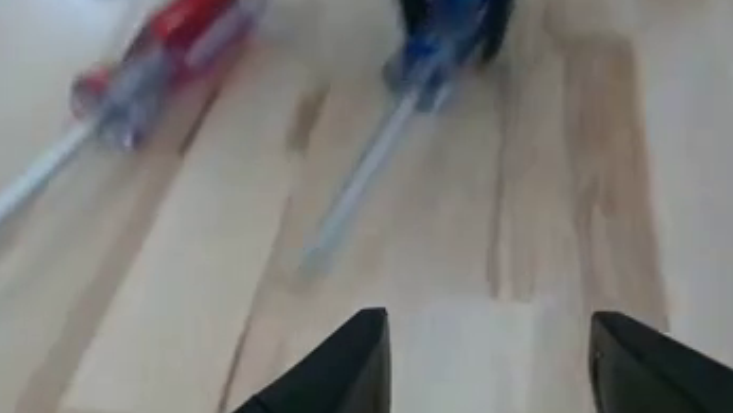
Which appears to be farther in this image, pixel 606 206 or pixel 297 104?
pixel 297 104

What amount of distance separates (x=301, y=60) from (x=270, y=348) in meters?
0.147

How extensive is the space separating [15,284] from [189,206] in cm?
6.0

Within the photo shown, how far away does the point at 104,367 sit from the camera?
0.690ft

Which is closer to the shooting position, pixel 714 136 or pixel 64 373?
pixel 64 373

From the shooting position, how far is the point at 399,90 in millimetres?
298

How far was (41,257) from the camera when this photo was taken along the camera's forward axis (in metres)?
0.239

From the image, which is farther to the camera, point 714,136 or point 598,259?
point 714,136

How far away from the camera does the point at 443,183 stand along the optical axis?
260 millimetres

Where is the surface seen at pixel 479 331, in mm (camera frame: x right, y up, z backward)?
(37, -40, -216)

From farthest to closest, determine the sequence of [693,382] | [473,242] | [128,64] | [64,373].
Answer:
1. [128,64]
2. [473,242]
3. [64,373]
4. [693,382]

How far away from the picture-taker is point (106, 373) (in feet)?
0.687

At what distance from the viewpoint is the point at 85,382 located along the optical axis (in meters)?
0.207

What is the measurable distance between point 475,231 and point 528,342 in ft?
0.155

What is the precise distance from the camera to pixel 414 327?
21.7 cm

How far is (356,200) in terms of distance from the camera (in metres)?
0.255

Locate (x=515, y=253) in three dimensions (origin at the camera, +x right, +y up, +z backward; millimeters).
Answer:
(53, -16, -237)

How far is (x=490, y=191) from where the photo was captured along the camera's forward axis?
0.257 meters

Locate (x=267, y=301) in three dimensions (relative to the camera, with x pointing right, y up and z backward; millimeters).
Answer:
(-31, -31, -226)

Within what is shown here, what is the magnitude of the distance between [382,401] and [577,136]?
211 mm

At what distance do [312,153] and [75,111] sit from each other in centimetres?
10.0

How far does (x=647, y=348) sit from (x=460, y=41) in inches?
8.93

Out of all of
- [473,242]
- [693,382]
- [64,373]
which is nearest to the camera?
[693,382]
